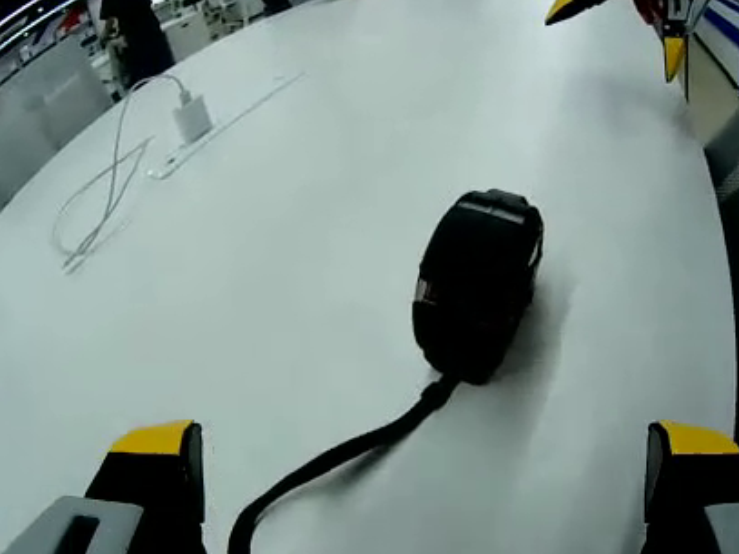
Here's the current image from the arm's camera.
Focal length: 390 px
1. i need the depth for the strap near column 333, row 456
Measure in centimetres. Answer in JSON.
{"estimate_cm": 16.6}
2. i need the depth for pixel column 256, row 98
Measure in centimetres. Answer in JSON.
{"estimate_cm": 52.2}
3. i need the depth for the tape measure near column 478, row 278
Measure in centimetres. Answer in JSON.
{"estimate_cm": 14.7}
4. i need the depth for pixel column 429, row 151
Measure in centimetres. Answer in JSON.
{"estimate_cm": 34.4}
